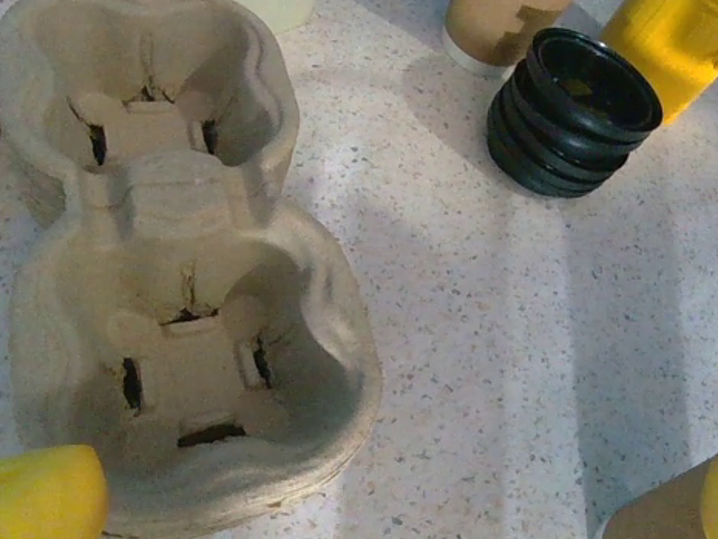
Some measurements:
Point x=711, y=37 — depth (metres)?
~0.386 metres.

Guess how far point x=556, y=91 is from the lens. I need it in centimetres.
~32.3 centimetres.

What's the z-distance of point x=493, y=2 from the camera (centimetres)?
~37.6 centimetres.

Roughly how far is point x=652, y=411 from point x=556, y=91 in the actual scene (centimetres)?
~18.4 centimetres.

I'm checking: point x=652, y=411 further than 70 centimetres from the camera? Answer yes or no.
No.

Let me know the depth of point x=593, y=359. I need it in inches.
~13.0 inches.

